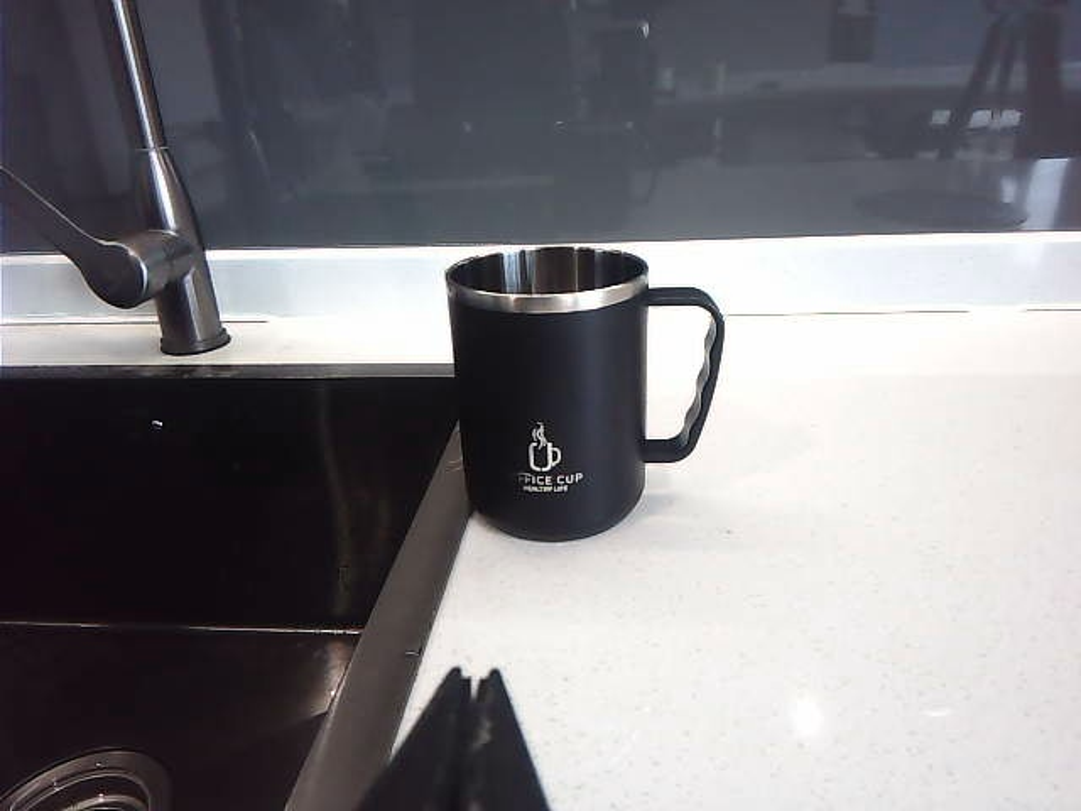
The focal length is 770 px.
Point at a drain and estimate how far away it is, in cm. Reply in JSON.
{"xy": [85, 784], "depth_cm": 46.3}
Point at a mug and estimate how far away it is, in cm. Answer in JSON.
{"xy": [549, 392], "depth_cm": 29.6}
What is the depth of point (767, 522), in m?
0.336
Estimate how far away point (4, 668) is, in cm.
55.4
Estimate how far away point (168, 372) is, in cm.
52.3
